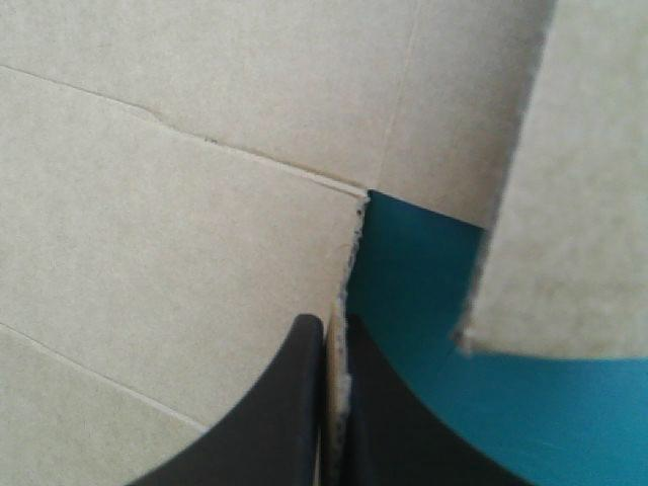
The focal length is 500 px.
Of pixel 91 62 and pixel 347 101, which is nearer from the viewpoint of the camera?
pixel 347 101

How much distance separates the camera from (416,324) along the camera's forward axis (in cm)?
15.1

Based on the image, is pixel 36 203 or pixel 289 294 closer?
pixel 289 294

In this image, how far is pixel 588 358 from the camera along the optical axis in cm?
13.5

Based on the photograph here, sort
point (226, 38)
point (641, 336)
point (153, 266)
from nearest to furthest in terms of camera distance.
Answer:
point (641, 336), point (226, 38), point (153, 266)

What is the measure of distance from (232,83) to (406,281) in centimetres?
8.1

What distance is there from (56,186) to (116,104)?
4.3 cm

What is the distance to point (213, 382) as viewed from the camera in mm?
182

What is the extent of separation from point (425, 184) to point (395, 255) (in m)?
0.02

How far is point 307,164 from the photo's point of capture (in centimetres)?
15.3

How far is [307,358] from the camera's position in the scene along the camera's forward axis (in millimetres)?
95

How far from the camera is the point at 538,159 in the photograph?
0.414 feet

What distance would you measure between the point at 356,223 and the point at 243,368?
68 mm

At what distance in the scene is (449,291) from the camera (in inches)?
5.74

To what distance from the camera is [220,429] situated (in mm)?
73

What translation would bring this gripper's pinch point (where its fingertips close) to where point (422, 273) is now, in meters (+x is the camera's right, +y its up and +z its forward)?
(0.028, 0.016, 0.025)

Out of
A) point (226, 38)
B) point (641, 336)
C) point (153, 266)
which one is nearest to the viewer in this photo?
point (641, 336)

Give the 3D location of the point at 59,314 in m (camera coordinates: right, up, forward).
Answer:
(-0.105, -0.038, 0.201)

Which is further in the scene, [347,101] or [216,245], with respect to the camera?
[216,245]

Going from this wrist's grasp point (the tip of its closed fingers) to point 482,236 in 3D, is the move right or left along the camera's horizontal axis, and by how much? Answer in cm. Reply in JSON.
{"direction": "right", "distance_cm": 4.3}

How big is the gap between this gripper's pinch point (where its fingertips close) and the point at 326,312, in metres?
0.04

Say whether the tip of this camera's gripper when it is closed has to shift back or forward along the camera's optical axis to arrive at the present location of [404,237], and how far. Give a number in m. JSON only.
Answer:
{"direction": "forward", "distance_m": 0.025}

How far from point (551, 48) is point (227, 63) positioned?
0.09 m

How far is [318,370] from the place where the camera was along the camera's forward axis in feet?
0.31

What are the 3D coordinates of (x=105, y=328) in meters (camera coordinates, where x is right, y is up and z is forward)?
(-0.083, -0.042, 0.194)

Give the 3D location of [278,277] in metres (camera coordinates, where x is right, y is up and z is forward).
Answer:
(-0.014, -0.019, 0.164)
